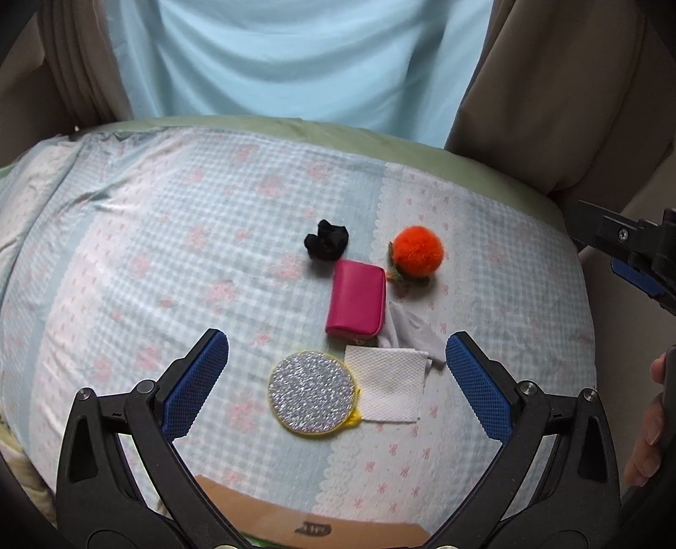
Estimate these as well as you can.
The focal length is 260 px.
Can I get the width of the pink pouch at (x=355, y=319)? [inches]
roughly 2.7 inches
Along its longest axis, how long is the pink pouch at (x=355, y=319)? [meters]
I'd guess 0.102 meters.
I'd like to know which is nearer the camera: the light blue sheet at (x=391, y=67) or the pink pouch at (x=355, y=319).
The pink pouch, it seems.
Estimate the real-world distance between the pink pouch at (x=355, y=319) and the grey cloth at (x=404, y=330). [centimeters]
roughly 8.0 centimeters
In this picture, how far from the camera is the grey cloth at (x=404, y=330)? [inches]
13.4 inches from the camera.
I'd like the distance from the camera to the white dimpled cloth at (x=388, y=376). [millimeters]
Somewhere near 307 millimeters.
